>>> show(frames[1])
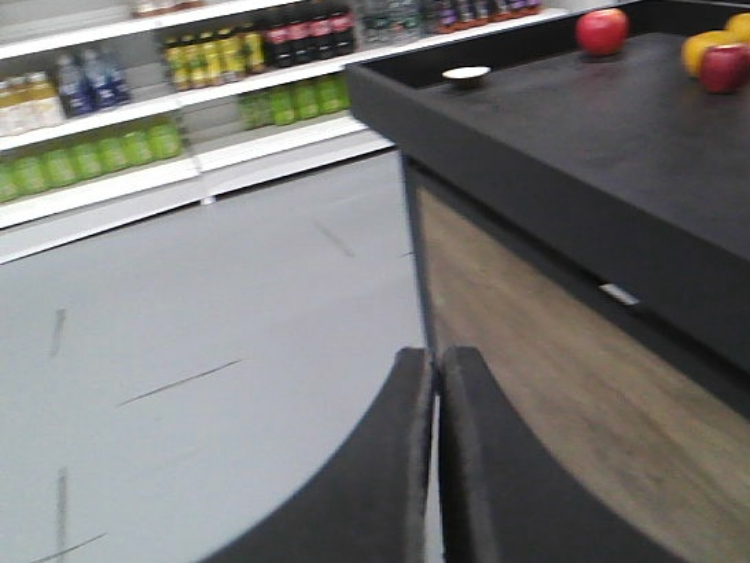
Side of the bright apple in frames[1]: right.
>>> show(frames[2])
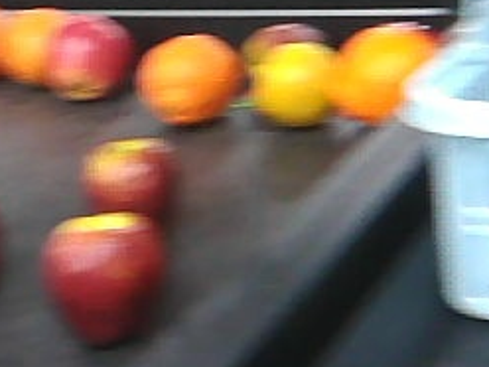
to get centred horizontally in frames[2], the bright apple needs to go right.
